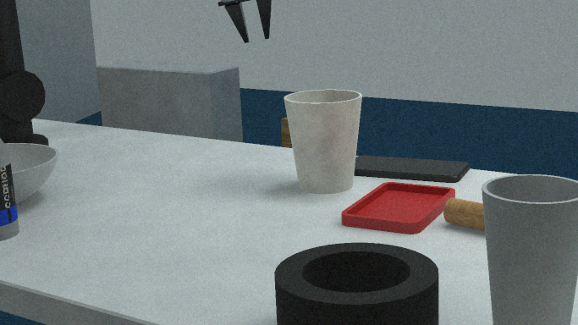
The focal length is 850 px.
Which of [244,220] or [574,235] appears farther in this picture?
[244,220]

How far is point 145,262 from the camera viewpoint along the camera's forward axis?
756mm

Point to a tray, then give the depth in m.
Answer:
(398, 207), 0.867 m

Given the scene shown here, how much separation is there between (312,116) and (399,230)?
6.86 inches

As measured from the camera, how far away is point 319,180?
0.93m

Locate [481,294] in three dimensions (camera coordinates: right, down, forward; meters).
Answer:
(0.149, 0.103, 0.655)

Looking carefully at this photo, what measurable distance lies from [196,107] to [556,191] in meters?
1.74

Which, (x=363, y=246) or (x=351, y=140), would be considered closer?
(x=363, y=246)

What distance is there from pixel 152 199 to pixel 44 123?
1.739 ft

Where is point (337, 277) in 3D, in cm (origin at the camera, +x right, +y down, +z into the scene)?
(3.6, 8.5, 62.8)

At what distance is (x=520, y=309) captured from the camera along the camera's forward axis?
0.54 meters

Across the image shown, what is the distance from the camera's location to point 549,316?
540 millimetres

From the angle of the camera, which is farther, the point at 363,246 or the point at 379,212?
the point at 379,212

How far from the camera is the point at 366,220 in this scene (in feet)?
2.67

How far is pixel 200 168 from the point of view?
1.07m

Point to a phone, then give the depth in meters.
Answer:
[410,168], 0.992 meters

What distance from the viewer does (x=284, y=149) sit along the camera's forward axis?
114.9 cm

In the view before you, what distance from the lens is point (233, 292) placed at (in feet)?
2.24

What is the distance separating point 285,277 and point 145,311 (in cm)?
13.5
